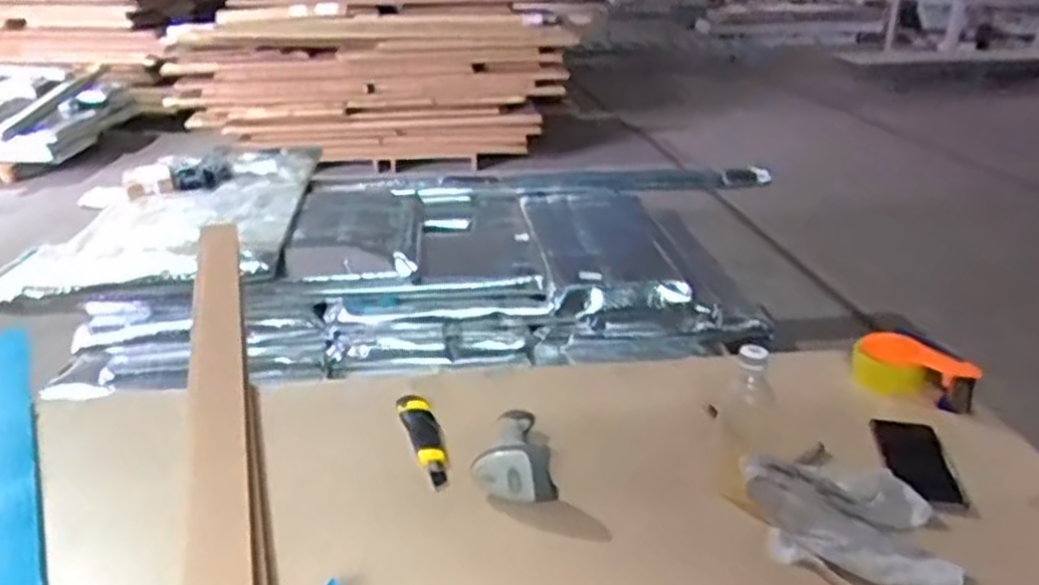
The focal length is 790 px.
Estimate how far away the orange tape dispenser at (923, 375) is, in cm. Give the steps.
Edges: (851, 354), (976, 385)
Actual size parallel to the image plane ≈ 18.1 cm
Size in pixels = √((976 - 851)² + (385 - 354)²) = 129 px
Depth = focal length × actual size / size in pixels = 790 × 18.1 / 129 = 110.8 cm
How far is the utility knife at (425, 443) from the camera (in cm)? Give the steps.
Edges: (405, 395), (444, 486)
Actual size parallel to the image plane ≈ 12.5 cm
Size in pixels = √((444 - 405)² + (486 - 395)²) = 99 px
Depth = focal length × actual size / size in pixels = 790 × 12.5 / 99 = 99.7 cm
